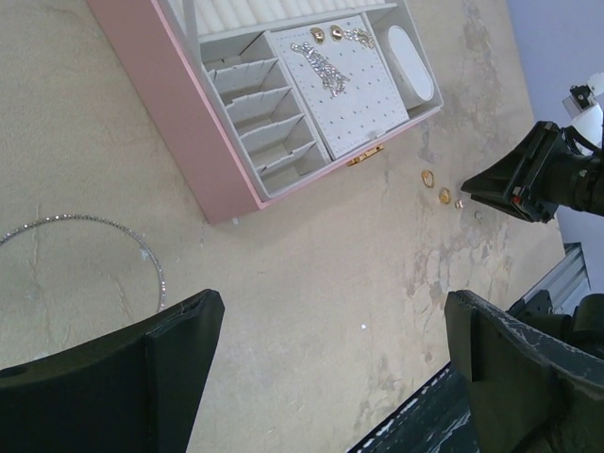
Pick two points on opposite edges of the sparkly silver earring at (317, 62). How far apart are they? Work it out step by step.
Real span ≈ 4.4 cm
Edges: (301, 44), (343, 91)
Span in the image = √((343 - 301)² + (91 - 44)²) = 63 px
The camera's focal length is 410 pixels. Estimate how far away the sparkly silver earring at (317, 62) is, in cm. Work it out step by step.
Depth = focal length · real span / span in the image = 410 · 4.4 / 63 = 28.6 cm
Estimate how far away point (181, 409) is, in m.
0.11
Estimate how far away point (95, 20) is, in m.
0.27
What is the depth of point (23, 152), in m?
0.23
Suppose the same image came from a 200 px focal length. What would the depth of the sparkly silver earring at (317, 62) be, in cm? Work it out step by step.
Depth = focal length · real span / span in the image = 200 · 4.4 / 63 = 14.0 cm
